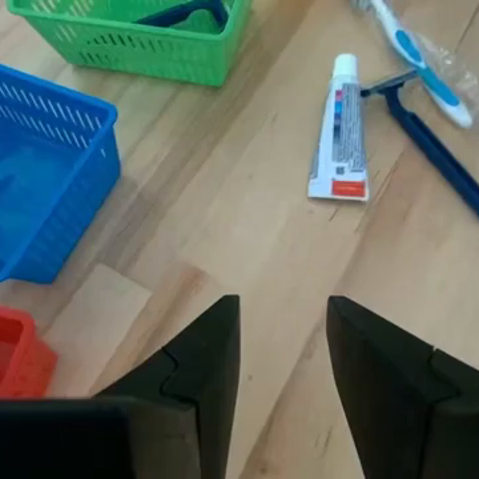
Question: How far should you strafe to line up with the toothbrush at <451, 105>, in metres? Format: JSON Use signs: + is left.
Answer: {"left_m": -0.124}

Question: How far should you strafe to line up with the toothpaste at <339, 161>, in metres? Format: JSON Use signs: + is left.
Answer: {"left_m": -0.047}

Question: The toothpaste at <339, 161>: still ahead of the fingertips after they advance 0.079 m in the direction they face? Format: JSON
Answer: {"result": true}

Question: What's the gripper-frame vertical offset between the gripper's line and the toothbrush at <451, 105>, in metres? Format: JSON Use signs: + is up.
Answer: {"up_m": 0.045}

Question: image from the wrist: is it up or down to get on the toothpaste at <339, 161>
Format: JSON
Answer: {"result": "up"}

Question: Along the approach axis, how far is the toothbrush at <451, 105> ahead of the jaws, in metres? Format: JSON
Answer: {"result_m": 0.200}

